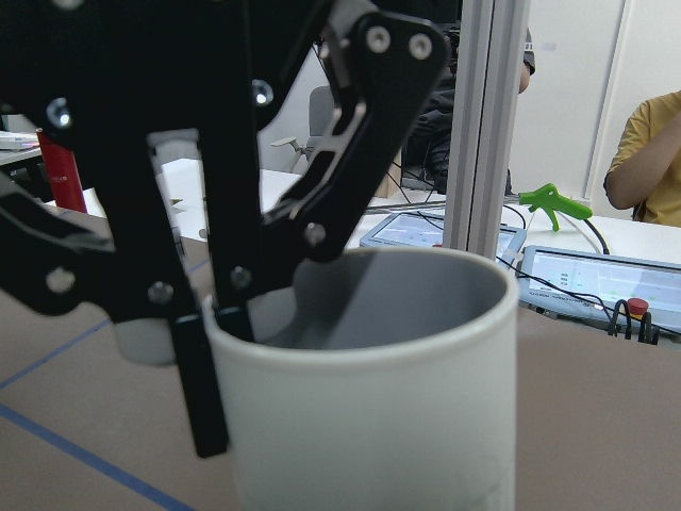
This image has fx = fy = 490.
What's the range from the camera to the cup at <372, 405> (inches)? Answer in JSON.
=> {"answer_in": 4.2}
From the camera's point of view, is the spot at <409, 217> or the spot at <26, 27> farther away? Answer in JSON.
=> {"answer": "spot at <409, 217>"}
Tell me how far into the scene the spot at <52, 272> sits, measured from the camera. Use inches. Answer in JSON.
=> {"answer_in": 4.4}
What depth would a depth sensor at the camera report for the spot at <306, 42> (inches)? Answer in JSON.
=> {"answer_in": 4.5}
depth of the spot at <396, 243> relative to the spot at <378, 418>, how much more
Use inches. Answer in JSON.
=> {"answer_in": 34.9}
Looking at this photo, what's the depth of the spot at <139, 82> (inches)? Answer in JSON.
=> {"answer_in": 4.0}
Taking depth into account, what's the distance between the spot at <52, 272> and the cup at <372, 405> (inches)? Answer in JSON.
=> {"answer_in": 3.1}
